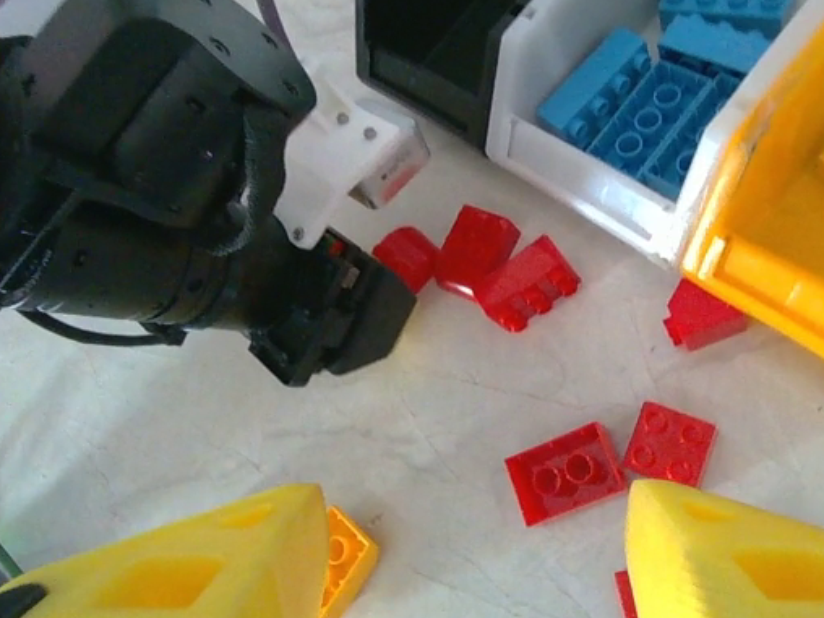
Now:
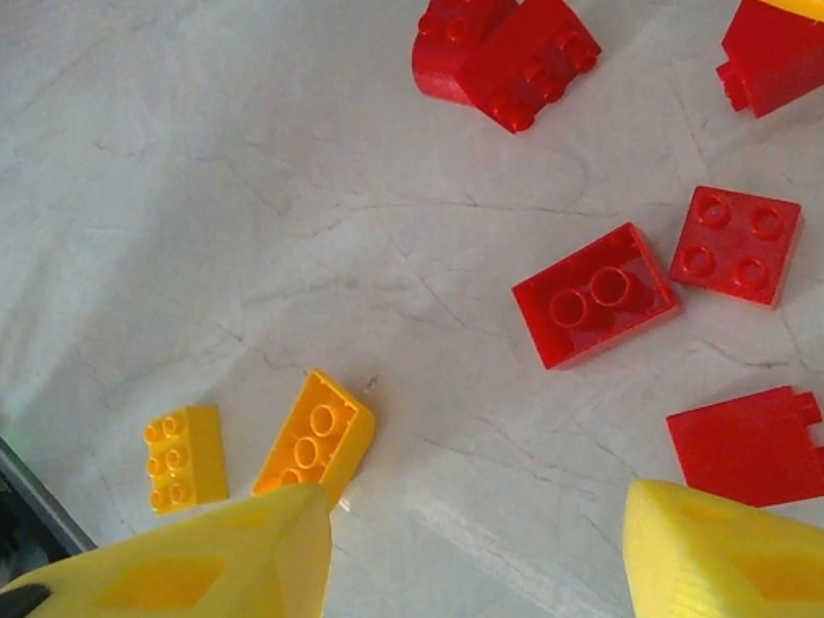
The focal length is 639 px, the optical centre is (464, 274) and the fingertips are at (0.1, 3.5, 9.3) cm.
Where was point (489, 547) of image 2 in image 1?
out of view
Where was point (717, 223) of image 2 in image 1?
[658, 430]
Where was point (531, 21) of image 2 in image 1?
[533, 260]
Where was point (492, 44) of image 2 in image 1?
[503, 270]
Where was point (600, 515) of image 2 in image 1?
out of view
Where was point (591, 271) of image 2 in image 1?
[566, 454]
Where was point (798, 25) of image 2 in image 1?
[717, 301]
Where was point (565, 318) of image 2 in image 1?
[543, 488]
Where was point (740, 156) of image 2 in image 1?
[676, 377]
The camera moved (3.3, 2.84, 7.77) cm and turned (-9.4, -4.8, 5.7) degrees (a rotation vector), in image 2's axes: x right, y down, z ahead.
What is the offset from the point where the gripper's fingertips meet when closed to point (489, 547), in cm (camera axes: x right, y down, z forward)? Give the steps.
In image 1: out of view, so can't triangulate
Estimated depth: about 24.1 cm
Right of the camera = (x - centre x) * depth / focal length = (489 - 464) * 24.1 / 639 = 0.9 cm
Down from the camera = (y - centre y) * depth / focal length = (547 - 274) * 24.1 / 639 = 10.3 cm
Offset = (right, down, depth) - fingertips = (0.9, 10.3, 24.1) - (0.1, 3.5, 9.3) = (0.8, 6.8, 14.8) cm
If I closed now, would that point be between the fingertips? no
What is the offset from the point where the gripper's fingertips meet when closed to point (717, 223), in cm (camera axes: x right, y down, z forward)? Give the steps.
In image 1: (658, 430)
Lens distortion: small
Without the rotation = (658, 430) rotated by (9.4, 4.8, -5.7) degrees = (722, 303)
Shift in y = 303 - 223 = 80 px
Pixels from centre = 303 - 274 = 29 px
Depth = (focal length * move down - pixels from centre * move ahead) / shift = (639 * 2.84 - 29 * 7.77) / 80 = (1814.76 - 225.33) / 80 = 1589.43 / 80 = 19.9 cm
Right of the camera = (x - centre x) * depth / focal length = (717 - 464) * 19.9 / 639 = 7.9 cm
Down from the camera = (y - centre y) * depth / focal length = (223 - 274) * 19.9 / 639 = -1.6 cm
Offset = (right, down, depth) - fingertips = (7.9, -1.6, 19.9) - (0.1, 3.5, 9.3) = (7.8, -5.1, 10.6) cm
If I closed now, would that point be between the fingertips? no
